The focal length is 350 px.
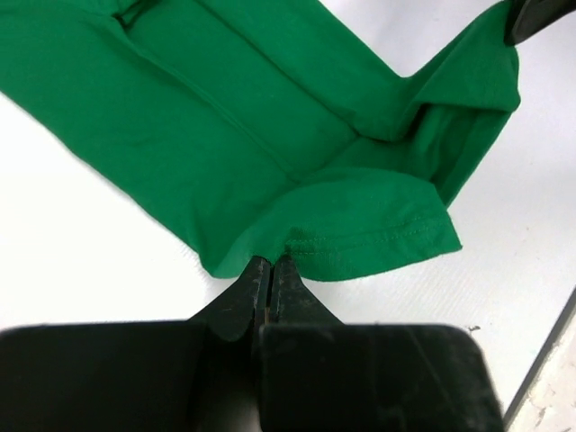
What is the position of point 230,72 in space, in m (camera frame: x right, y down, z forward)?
(-0.050, -0.125, 0.294)

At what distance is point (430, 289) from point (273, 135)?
19.8 cm

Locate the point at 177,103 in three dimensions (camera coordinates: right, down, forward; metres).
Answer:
(-0.091, -0.094, 0.282)

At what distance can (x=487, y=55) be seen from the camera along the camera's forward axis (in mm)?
217

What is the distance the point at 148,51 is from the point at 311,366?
315mm

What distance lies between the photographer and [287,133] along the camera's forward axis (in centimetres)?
30.0

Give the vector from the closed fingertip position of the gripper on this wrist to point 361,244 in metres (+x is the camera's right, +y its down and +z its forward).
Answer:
(0.042, -0.004, 0.032)

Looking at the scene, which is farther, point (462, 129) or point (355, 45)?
point (355, 45)

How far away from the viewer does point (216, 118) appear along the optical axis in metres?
0.288

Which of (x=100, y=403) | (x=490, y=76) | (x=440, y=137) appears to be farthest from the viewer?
(x=440, y=137)

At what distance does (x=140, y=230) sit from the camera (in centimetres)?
27.6

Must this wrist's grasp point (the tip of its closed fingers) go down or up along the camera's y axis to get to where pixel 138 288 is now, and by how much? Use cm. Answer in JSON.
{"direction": "down", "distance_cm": 3.6}

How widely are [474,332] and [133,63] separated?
379mm

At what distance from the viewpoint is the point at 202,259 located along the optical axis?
0.917 feet

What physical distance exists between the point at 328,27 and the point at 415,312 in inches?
10.64

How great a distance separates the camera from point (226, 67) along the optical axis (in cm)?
29.4

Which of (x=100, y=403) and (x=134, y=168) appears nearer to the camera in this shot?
(x=100, y=403)

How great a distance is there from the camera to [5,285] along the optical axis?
0.833 feet

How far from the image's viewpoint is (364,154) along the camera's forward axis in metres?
0.305

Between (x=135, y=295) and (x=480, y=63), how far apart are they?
29.0 centimetres

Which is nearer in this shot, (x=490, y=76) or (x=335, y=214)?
(x=335, y=214)

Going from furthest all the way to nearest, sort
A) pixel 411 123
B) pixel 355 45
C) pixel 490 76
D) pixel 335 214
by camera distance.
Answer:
pixel 355 45 > pixel 411 123 > pixel 490 76 > pixel 335 214

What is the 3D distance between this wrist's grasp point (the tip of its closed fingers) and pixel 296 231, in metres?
0.021

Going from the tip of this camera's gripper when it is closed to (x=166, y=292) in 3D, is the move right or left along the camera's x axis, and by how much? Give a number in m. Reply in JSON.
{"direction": "left", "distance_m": 0.091}

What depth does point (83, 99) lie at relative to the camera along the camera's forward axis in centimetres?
26.8

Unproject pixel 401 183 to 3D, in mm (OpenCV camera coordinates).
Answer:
(63, -21, 198)

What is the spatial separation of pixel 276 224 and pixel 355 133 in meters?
0.180
